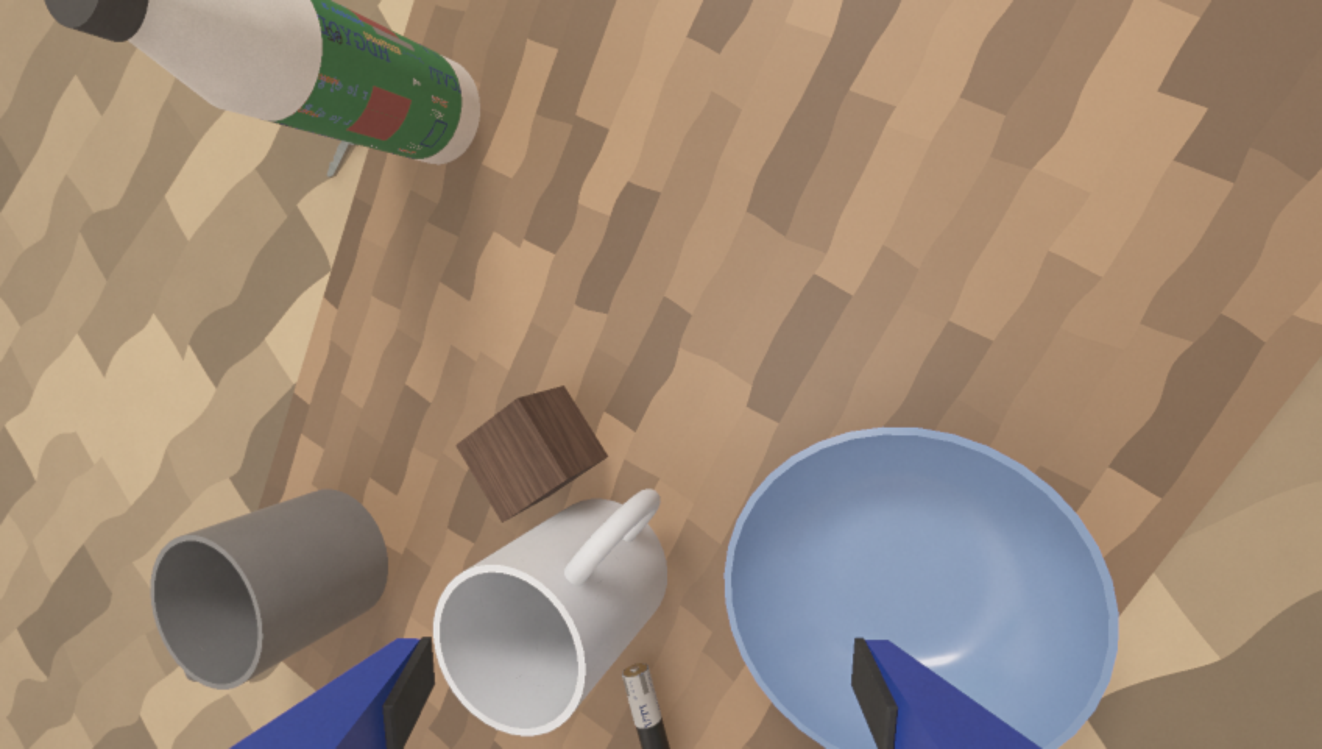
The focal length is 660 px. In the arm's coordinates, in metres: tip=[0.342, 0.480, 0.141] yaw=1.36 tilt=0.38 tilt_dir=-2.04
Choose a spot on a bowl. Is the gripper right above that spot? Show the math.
Bowl: at (920, 582)
Spot straight below the gripper: (779, 476)
Error right in the picture ≈ 0.057 m
Error up in the picture ≈ -0.051 m
Picture right, in the arm's axes = (cos(yaw), sin(yaw)) = (cos(1.36), sin(1.36)) = (0.209, 0.978)
Picture up, in the arm's axes = (-sin(yaw), cos(yaw)) = (-0.978, 0.209)
Move = error right · picture right + error up · picture up = 0.057 · (0.209, 0.978) + (-0.051) · (-0.978, 0.209) = (0.062, 0.045) m
Target = tip + move = (0.342, 0.480) + (0.062, 0.045) = (0.404, 0.525) m
Length of the move = √(0.062² + 0.045²) = 0.077 m
Lined up (within 0.02 m)? 0.077 ≥ 0.02, so no
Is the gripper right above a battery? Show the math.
Battery: at (644, 707)
Spot straight below the gripper: (779, 476)
Error right in the picture ≈ -0.070 m
Error up in the picture ≈ -0.135 m
Picture right, in the arm's axes = (cos(yaw), sin(yaw)) = (cos(1.36), sin(1.36)) = (0.209, 0.978)
Picture up, in the arm's axes = (-sin(yaw), cos(yaw)) = (-0.978, 0.209)
Move = error right · picture right + error up · picture up = -0.070 · (0.209, 0.978) + (-0.135) · (-0.978, 0.209) = (0.117, -0.097) m
Target = tip + move = (0.342, 0.480) + (0.117, -0.097) = (0.459, 0.383) m
Length of the move = √(0.117² + (-0.097)²) = 0.152 m
Lined up (within 0.02 m)? 0.152 ≥ 0.02, so no
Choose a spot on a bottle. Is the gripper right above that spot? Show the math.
Bottle: at (300, 67)
Spot straight below the gripper: (779, 476)
Error right in the picture ≈ -0.171 m
Error up in the picture ≈ 0.158 m
Picture right, in the arm's axes = (cos(yaw), sin(yaw)) = (cos(1.36), sin(1.36)) = (0.209, 0.978)
Picture up, in the arm's axes = (-sin(yaw), cos(yaw)) = (-0.978, 0.209)
Move = error right · picture right + error up · picture up = -0.171 · (0.209, 0.978) + 0.158 · (-0.978, 0.209) = (-0.190, -0.134) m
Target = tip + move = (0.342, 0.480) + (-0.190, -0.134) = (0.152, 0.346) m
Length of the move = √((-0.190)² + (-0.134)²) = 0.232 m
Lined up (within 0.02 m)? 0.232 ≥ 0.02, so no
